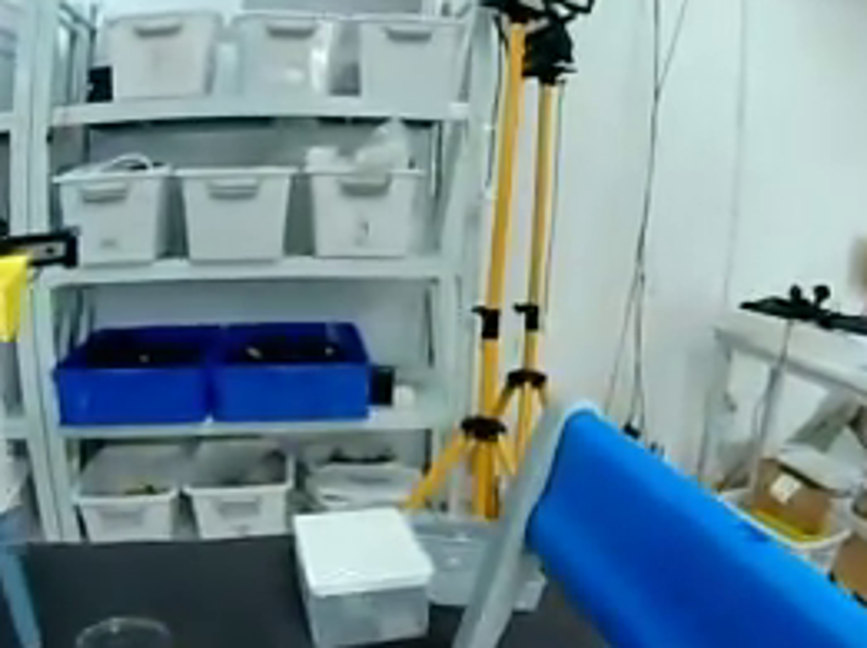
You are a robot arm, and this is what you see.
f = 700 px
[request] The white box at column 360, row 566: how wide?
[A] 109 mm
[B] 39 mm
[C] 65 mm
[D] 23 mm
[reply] A
